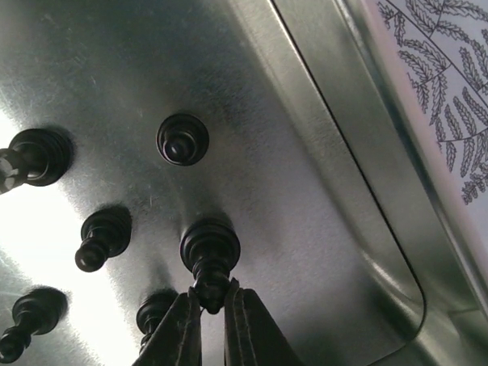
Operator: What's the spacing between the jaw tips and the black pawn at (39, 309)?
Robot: roughly 2.5 in
